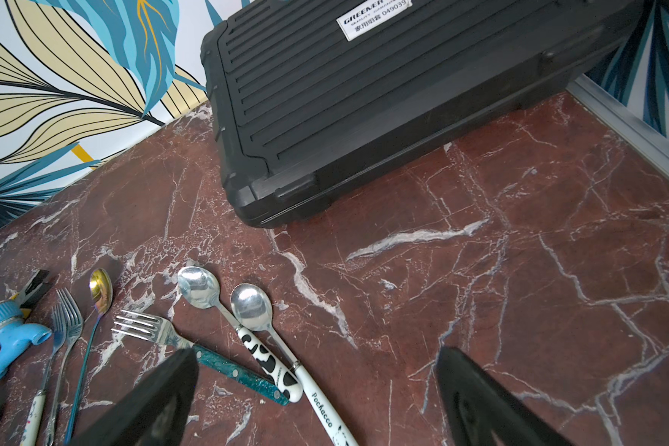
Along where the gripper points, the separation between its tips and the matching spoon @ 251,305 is 0.12 meters.
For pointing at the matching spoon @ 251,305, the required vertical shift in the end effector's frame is down.
